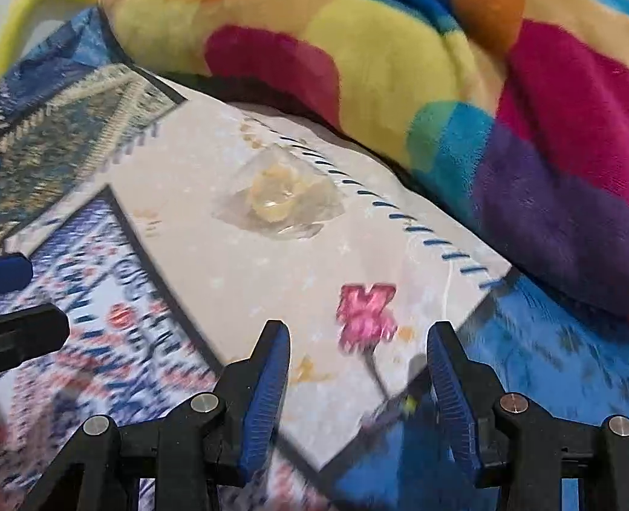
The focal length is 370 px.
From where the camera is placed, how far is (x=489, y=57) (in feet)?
0.596

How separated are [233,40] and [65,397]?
25.9 centimetres

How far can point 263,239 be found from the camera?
165mm

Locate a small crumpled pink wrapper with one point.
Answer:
[366, 312]

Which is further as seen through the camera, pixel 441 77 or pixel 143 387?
pixel 441 77

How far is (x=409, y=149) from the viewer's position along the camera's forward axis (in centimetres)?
20.4

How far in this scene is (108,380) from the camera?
0.456ft

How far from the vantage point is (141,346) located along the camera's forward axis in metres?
0.146

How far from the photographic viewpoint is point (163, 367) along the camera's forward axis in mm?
140

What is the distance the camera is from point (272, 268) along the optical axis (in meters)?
0.157

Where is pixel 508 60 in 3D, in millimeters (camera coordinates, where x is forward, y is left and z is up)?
(171, -109, 112)

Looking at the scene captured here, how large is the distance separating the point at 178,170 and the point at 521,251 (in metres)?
0.192

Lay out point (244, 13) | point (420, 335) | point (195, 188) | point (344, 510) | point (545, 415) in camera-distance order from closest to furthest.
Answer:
1. point (545, 415)
2. point (344, 510)
3. point (420, 335)
4. point (195, 188)
5. point (244, 13)

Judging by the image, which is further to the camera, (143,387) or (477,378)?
(143,387)

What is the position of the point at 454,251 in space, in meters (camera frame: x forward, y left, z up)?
(0.152, -0.060, 0.001)

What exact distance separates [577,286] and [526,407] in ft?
0.392

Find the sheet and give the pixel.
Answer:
[245, 257]

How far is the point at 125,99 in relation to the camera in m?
0.257

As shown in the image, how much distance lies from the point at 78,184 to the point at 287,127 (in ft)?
0.493
